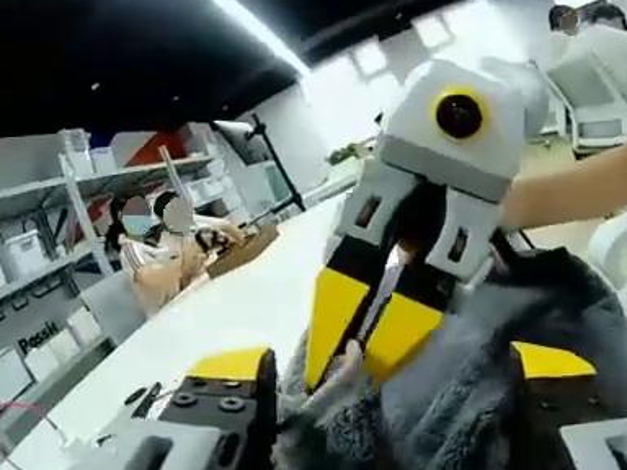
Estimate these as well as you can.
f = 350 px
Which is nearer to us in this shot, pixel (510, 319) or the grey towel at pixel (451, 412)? Pretty sure it's the grey towel at pixel (451, 412).
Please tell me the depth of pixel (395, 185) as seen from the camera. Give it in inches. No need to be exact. About 7 inches from the camera.
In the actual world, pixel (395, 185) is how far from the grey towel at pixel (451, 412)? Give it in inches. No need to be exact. Best guess: 6 inches.
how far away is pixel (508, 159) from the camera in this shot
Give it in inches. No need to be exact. Estimated at 6 inches.
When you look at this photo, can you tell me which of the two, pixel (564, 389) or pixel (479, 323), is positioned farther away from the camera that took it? Probably pixel (479, 323).
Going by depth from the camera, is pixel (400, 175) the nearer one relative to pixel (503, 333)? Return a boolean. True
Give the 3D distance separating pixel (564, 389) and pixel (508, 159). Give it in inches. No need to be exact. Best guess: 5 inches.
